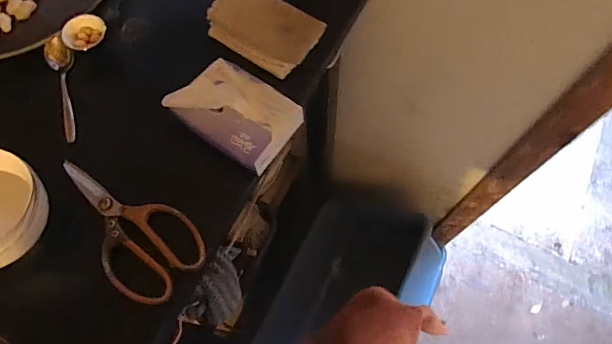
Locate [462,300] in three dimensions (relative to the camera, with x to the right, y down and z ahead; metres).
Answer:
(0.518, 0.425, 1.391)

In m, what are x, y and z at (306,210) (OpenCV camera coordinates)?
(0.001, 0.114, 1.229)

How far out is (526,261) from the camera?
150.2 centimetres

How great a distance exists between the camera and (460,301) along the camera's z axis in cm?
139.1

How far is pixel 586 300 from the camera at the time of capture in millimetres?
1435

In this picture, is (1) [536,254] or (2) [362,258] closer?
(2) [362,258]

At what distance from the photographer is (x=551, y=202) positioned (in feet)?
5.605

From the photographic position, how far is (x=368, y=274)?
1.264 m

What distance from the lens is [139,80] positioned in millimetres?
606

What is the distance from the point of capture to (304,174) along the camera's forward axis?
1.210 metres

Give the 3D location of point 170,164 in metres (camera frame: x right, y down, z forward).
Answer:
(-0.205, -0.012, 0.636)

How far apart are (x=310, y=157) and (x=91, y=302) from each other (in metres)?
0.773

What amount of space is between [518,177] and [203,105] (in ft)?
2.181

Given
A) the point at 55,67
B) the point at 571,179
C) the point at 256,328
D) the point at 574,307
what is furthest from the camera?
the point at 571,179

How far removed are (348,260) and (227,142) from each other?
87.8cm

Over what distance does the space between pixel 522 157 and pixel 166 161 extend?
629 millimetres

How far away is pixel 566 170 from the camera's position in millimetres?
1785

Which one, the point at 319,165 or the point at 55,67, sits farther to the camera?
the point at 319,165

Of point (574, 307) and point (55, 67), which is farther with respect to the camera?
point (574, 307)

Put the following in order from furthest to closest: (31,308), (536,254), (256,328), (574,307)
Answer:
(536,254) → (574,307) → (256,328) → (31,308)

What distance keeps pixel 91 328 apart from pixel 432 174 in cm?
87.0

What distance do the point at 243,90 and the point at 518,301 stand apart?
1299 mm

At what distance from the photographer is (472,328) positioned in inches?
53.75
